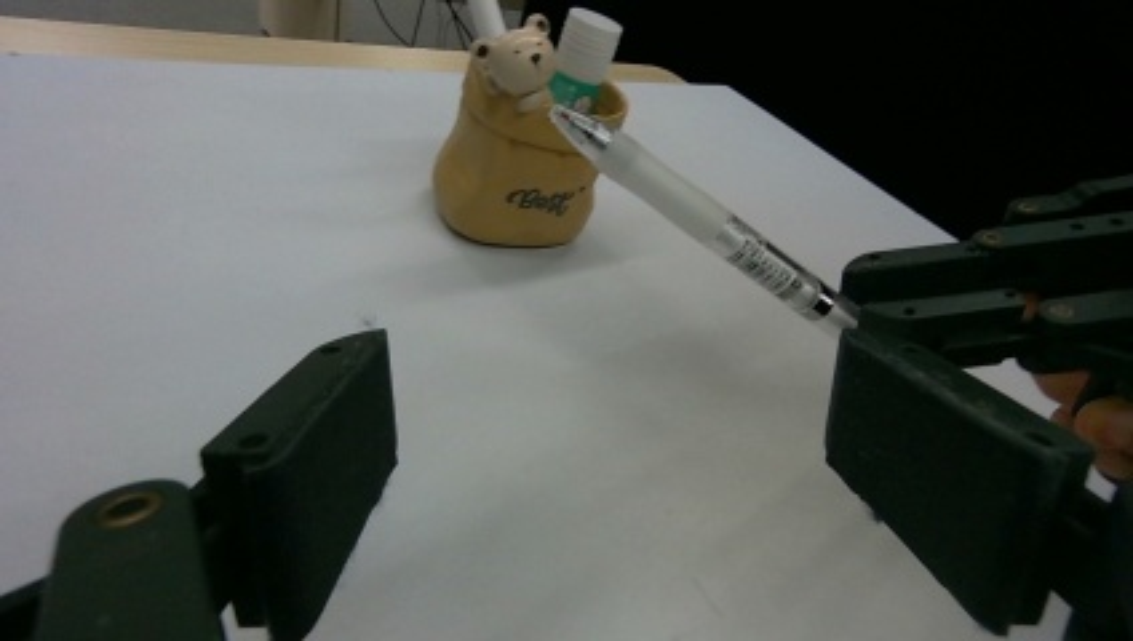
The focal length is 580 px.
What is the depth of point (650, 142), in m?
0.463
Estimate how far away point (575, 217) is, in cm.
29.8
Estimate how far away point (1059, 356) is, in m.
0.153
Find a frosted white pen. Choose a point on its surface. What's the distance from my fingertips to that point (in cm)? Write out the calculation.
Where the fingertips would meet: at (615, 359), depth ≈ 11.4 cm
Frosted white pen: at (615, 153), depth ≈ 14.8 cm
Forward = object depth − fingertip depth = 14.8 − 11.4 = 3.4 cm
Right of the fingertips ≈ 0.3 cm
Down from the fingertips ≈ -5.0 cm
Total distance = √(forward² + right² + down²) = √(3.4² + 0.3² + (-5.0)²) = 6.1 cm
